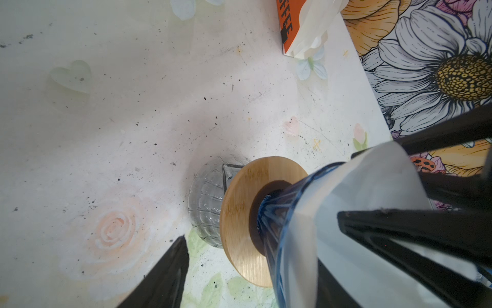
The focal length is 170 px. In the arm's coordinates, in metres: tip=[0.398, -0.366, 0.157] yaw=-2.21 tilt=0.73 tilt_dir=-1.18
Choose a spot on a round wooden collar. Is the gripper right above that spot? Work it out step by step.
Round wooden collar: pixel (239, 213)
Going straight down, the gripper lands at: (218, 229)
Offset right in the picture: about 0.017 m
Offset up in the picture: about 0.009 m
Picture right, in the arm's axes = (cos(yaw), sin(yaw)) = (cos(-2.21), sin(-2.21)) = (-0.597, -0.803)
Picture up, in the arm's axes = (-sin(yaw), cos(yaw)) = (0.803, -0.597)
Move = offset right * picture right + offset up * picture up = 0.017 * (-0.597, -0.803) + 0.009 * (0.803, -0.597) = (-0.003, -0.019) m
New position = tip + move = (0.398, -0.366) + (-0.003, -0.019) = (0.395, -0.385) m
Length of the move = sqrt((-0.003)^2 + (-0.019)^2) = 0.019 m
Lined up (within 0.02 m)? 0.019 < 0.02, so yes
